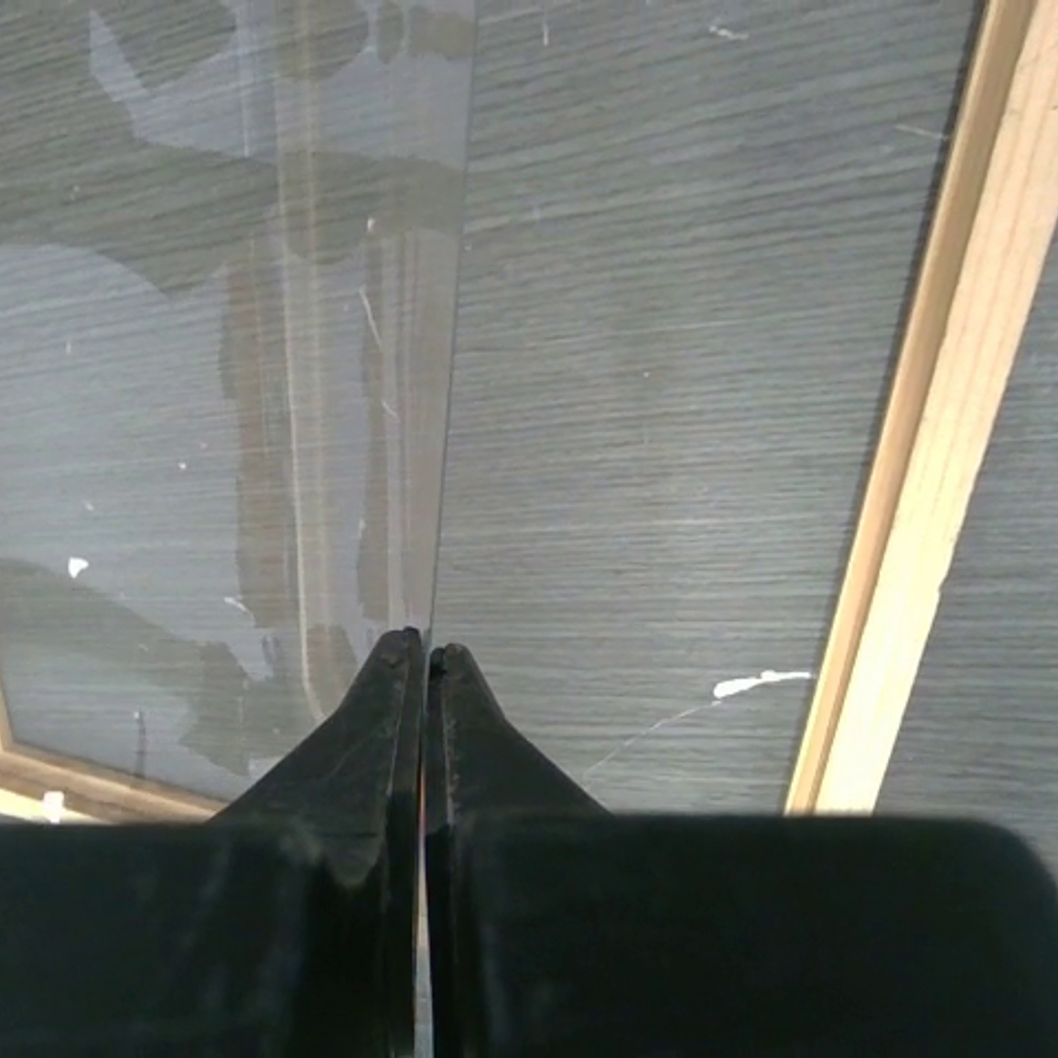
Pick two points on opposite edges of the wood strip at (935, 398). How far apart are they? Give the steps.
Real size ≈ 2.3 cm
Opposite edges: (893, 385), (994, 417)
Size in the image = √((994 - 893)² + (417 - 385)²) = 106 px
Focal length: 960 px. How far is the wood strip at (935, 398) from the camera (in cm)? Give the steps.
Distance from the camera = focal length × real size / size in the image = 960 × 2.3 / 106 = 20.8 cm
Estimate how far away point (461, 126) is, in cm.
23.3
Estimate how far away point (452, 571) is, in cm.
29.0
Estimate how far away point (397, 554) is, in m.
0.293
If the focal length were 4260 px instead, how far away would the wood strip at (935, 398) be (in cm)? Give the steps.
Distance from the camera = focal length × real size / size in the image = 4260 × 2.3 / 106 = 92.4 cm
